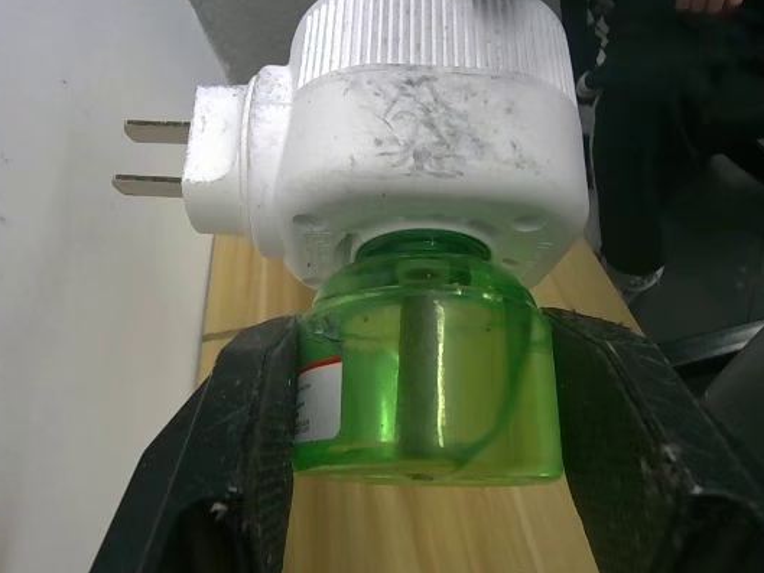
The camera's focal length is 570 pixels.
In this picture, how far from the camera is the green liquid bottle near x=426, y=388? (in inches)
2.9 inches

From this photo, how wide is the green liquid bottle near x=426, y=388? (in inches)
1.5 inches

